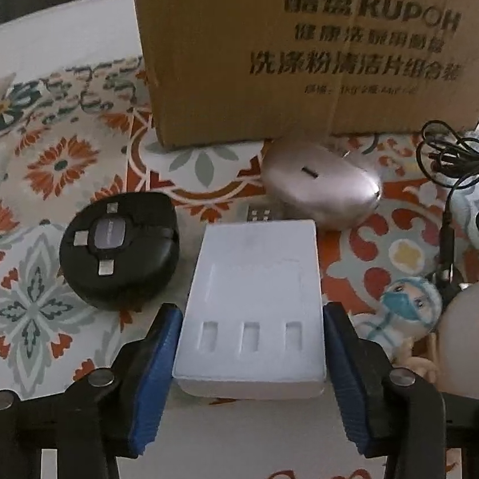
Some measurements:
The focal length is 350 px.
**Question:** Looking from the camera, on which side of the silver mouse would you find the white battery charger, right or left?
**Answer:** left

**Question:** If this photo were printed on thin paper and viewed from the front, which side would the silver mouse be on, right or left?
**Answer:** right

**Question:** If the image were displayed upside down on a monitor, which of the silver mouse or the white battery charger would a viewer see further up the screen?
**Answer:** the white battery charger

